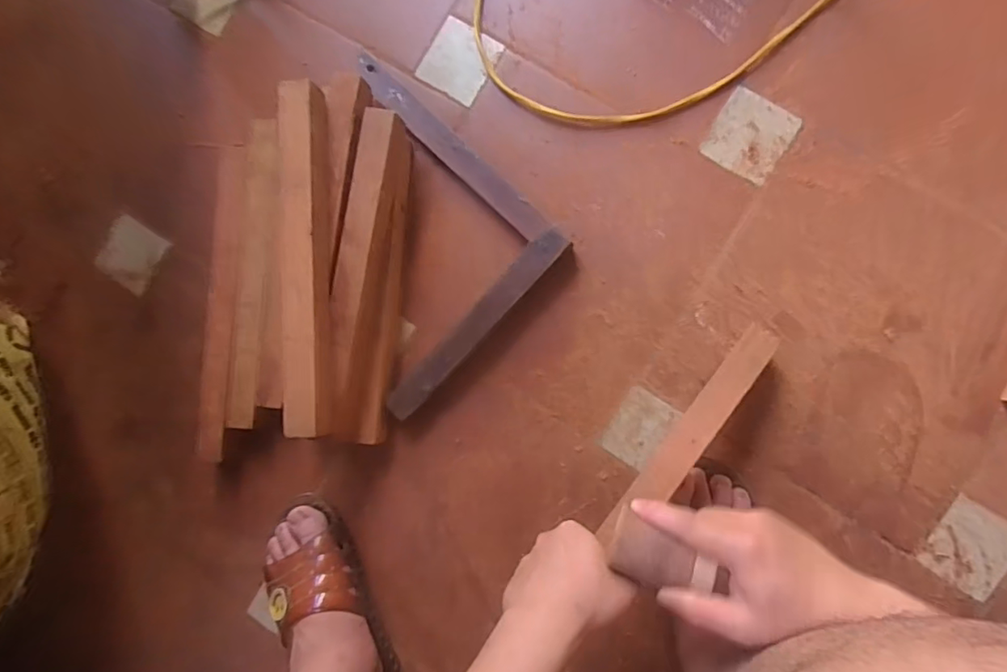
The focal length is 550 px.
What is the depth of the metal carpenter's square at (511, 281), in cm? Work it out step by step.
Edges: (394, 77), (397, 419)
Real size ≈ 36.1 cm
Size in the image = sqrt((397 - 394)^2 + (419 - 77)^2) = 342 px
Depth = focal length * real size / size in the image = 550 * 36.1 / 342 = 58.1 cm
